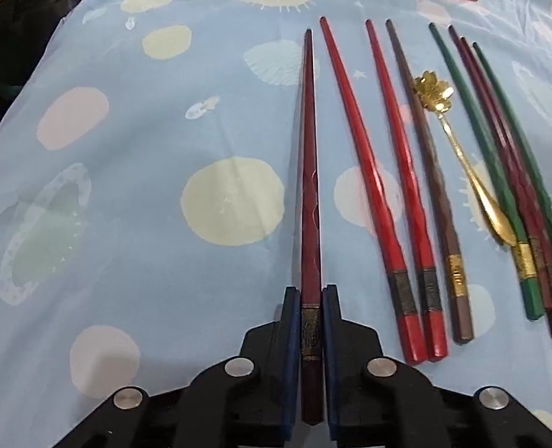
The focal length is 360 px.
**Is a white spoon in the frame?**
no

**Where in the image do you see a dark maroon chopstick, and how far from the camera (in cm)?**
(x=308, y=172), 16.7 centimetres

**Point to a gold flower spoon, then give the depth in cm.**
(x=463, y=155), 18.3 centimetres

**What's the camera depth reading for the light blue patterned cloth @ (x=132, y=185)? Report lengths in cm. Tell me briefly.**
Looks like 16.3 centimetres.

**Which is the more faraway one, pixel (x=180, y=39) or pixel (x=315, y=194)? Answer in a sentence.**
Pixel (x=180, y=39) lies farther out.

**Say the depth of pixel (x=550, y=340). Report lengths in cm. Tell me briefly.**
Around 13.2 centimetres.

